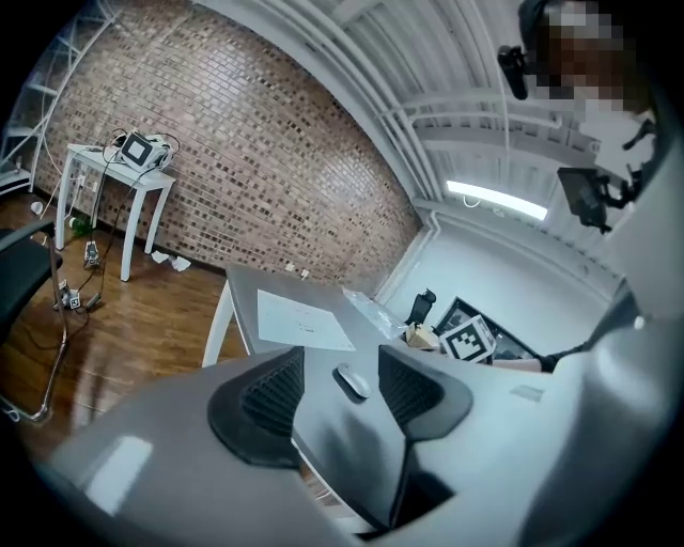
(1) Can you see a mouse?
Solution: yes
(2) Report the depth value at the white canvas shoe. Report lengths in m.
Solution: can't see any white canvas shoe
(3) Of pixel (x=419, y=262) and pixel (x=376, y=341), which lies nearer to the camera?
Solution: pixel (x=376, y=341)
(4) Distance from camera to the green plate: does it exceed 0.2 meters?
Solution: green plate not found
